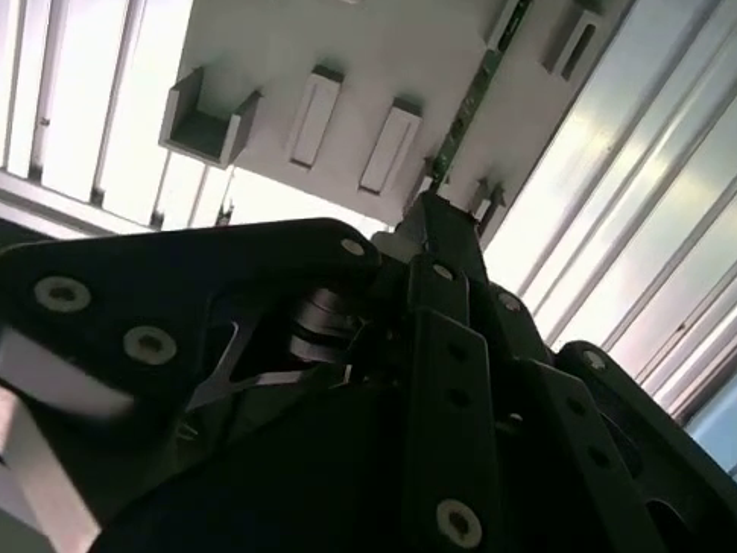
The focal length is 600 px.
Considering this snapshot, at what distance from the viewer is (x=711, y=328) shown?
0.406 m

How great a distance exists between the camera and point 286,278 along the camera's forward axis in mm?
103

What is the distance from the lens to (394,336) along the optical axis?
110mm

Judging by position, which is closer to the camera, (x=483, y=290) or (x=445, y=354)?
(x=445, y=354)

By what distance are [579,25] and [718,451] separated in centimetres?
32.0

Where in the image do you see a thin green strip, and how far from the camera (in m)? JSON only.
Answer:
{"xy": [473, 101], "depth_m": 0.327}

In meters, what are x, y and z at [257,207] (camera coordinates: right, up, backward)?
(-0.070, 0.044, -0.388)

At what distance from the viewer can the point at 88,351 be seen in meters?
0.072

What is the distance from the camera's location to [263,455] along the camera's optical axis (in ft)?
0.241

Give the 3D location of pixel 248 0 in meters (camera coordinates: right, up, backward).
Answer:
(-0.062, 0.144, -0.312)

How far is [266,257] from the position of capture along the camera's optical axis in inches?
4.05

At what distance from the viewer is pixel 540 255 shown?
0.389 meters

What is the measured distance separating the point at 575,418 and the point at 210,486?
5.6cm

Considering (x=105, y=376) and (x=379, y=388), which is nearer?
(x=105, y=376)

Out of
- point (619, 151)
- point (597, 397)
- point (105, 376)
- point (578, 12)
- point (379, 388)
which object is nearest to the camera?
point (105, 376)

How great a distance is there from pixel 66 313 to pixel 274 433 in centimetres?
2.9

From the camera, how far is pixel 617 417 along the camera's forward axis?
11.1 centimetres

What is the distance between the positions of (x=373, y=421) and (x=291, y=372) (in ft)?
0.099
